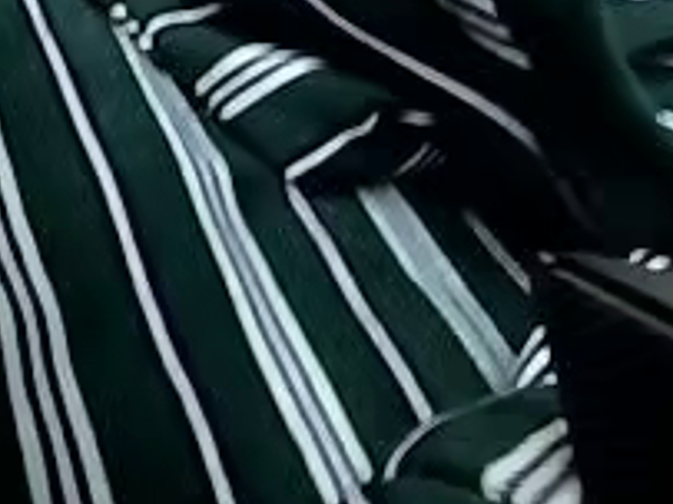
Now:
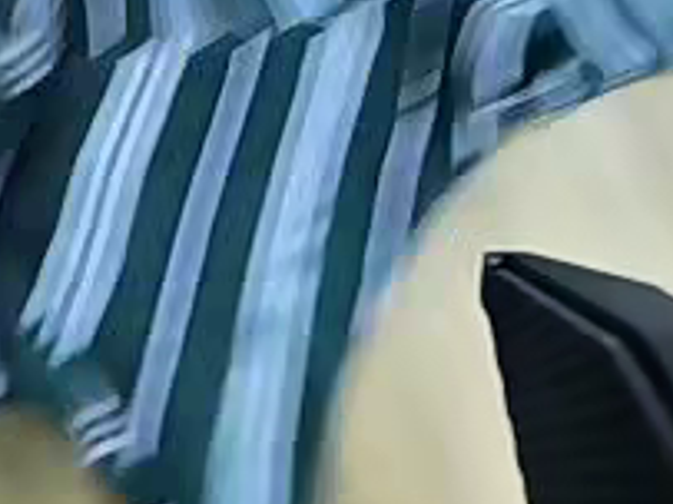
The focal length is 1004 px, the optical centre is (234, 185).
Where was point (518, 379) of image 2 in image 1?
on the gripper
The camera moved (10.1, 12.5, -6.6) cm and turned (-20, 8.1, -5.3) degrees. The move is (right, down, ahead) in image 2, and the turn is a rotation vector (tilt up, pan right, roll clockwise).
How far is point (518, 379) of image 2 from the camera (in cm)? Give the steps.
Match in image 1: it moves with the camera, so can't triangulate
Estimated depth ≈ 9.5 cm
